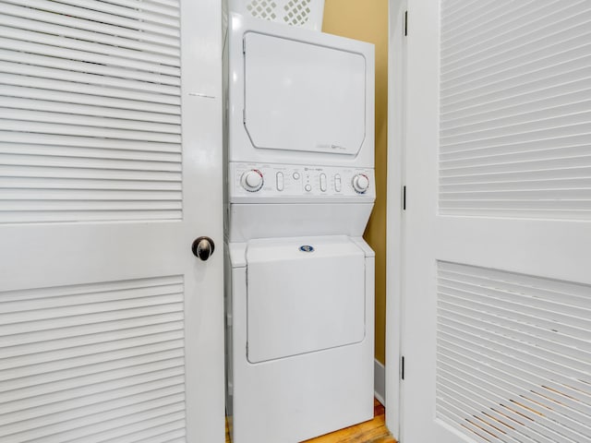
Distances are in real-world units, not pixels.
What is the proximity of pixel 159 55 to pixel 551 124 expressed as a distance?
114cm

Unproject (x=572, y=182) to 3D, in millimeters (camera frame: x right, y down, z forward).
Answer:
(729, -103, 727)

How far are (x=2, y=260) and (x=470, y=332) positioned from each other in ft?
4.60

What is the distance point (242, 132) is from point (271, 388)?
3.32ft

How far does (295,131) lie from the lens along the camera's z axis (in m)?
1.13

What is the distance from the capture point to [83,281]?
77 centimetres

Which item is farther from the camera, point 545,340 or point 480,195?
point 480,195

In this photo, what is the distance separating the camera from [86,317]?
0.78m

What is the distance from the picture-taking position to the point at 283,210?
1141 millimetres

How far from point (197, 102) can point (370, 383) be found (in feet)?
4.47

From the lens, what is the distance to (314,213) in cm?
120

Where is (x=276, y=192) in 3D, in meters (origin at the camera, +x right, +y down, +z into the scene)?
(-0.07, -0.12, 1.09)

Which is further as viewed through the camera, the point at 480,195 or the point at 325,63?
the point at 325,63

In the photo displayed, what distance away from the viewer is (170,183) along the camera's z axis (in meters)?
0.87

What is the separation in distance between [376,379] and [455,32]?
161cm

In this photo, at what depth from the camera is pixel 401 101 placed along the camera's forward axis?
118 centimetres

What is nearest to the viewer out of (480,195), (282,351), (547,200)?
(547,200)

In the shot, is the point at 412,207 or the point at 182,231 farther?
the point at 412,207

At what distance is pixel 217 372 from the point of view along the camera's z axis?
3.05ft

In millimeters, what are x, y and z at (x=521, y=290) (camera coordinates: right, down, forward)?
(680, 207, 834)

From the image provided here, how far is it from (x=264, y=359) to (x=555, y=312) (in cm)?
95

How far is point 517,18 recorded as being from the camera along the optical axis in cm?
82

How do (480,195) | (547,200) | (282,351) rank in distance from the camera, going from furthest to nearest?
1. (282,351)
2. (480,195)
3. (547,200)
